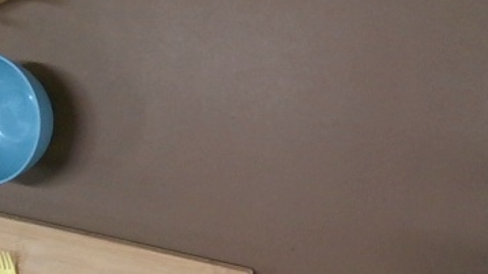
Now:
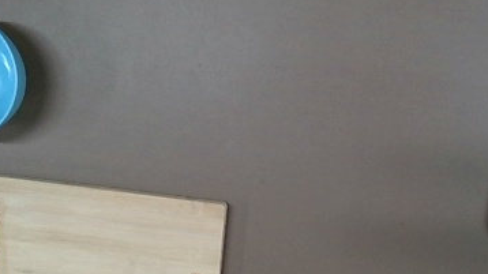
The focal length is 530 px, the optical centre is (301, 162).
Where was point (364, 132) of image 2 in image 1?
[411, 204]
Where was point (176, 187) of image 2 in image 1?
[200, 247]
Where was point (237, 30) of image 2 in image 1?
[275, 81]
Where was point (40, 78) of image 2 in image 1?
[69, 122]
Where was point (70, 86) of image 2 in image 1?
[98, 132]
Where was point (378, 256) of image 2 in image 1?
out of view
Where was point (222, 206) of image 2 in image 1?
out of view
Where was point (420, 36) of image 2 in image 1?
[484, 97]
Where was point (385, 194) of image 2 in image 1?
out of view
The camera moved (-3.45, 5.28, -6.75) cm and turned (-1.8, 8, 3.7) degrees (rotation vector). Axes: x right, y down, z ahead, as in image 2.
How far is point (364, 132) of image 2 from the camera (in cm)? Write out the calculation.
Match in image 1: (411, 204)
Lens distortion: small
Without the rotation = (411, 204) rotated by (1.8, -8, -3.7) degrees = (337, 182)
Disparity in y = 182 - 132 = 50 px
Pixels from centre = 182 - 162 = 20 px
Depth = (focal length * move down - pixels from centre * move ahead) / disparity = (530 * 5.28 - 20 * (-6.75)) / 50 = (2798.4 - (-135)) / 50 = 2933.4 / 50 = 58.7 cm
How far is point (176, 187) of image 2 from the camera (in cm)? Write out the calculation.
Match in image 1: (200, 247)
Lens distortion: small
Without the rotation = (200, 247) rotated by (1.8, -8, -3.7) degrees = (127, 242)
Disparity in y = 242 - 187 = 55 px
Pixels from centre = 242 - 162 = 80 px
Depth = (focal length * move down - pixels from centre * move ahead) / disparity = (530 * 5.28 - 80 * (-6.75)) / 55 = (2798.4 - (-540)) / 55 = 3338.4 / 55 = 60.7 cm
